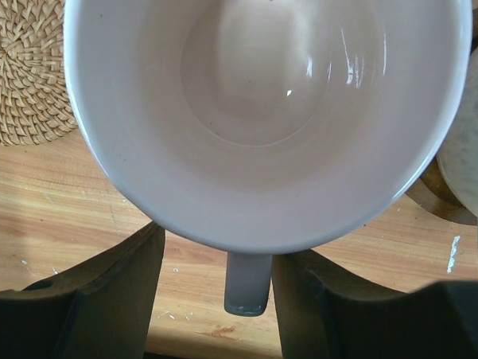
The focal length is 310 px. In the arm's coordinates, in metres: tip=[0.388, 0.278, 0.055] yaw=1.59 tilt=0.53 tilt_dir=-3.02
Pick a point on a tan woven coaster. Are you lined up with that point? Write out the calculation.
Tan woven coaster: at (22, 105)
Going straight down, the gripper lands at: (220, 203)
Offset right in the image ≈ -0.104 m
Offset up in the image ≈ 0.056 m
Image right, in the arm's axes = (cos(yaw), sin(yaw)) = (cos(1.59), sin(1.59)) = (-0.019, 1.000)
Image up, in the arm's axes = (-sin(yaw), cos(yaw)) = (-1.000, -0.019)
Move = offset right × image right + offset up × image up = -0.104 × (-0.019, 1.000) + 0.056 × (-1.000, -0.019) = (-0.054, -0.105) m
Target = tip + move = (0.388, 0.278) + (-0.054, -0.105) = (0.334, 0.173) m
Length of the move = √((-0.054)² + (-0.105)²) = 0.118 m
Lined up (within 0.02 m)? 0.118 ≥ 0.02, so no
